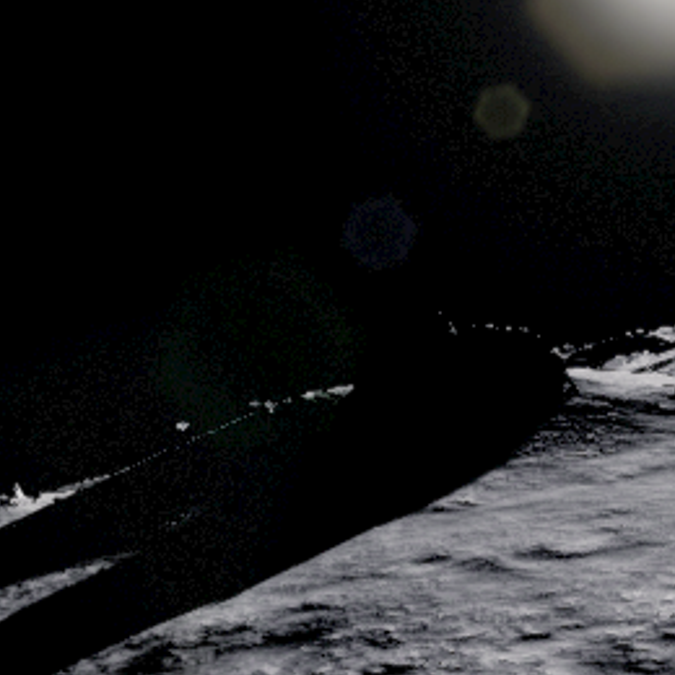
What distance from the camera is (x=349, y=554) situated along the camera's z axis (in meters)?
14.1

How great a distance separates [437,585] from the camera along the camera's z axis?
1102 centimetres

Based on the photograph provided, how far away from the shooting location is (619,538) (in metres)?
11.4

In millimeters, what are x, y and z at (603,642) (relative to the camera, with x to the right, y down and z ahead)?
(2413, 2592, 7757)

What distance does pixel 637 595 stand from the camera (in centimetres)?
889

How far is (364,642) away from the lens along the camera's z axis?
31.4 ft

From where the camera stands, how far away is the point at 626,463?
17.0 meters

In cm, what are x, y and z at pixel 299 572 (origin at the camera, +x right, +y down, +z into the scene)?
(-41, 336, 1378)

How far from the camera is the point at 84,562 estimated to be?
2037cm

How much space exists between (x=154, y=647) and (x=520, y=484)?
26.2 feet

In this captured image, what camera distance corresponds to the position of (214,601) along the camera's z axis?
1341 cm

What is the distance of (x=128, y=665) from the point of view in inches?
439

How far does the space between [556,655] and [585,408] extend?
16597 mm

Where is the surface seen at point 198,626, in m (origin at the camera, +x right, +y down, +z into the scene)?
(-1.64, 3.55, 12.12)
